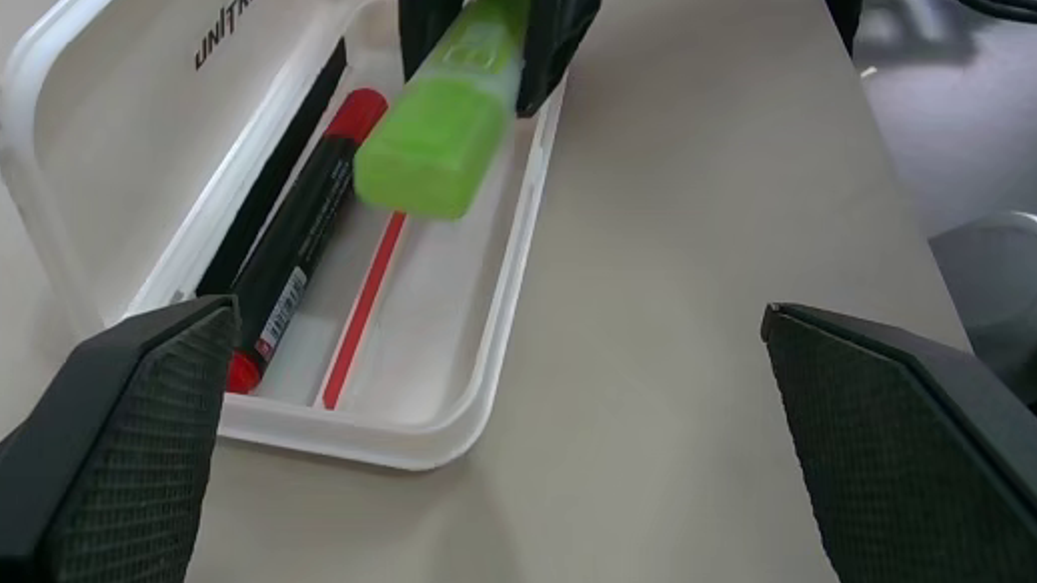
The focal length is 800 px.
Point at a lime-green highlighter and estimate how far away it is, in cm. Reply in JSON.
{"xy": [425, 157], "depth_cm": 17.9}
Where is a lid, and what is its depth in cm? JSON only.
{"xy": [151, 95], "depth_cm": 18.7}
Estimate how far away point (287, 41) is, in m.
0.25
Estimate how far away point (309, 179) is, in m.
0.23
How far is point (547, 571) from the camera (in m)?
0.18
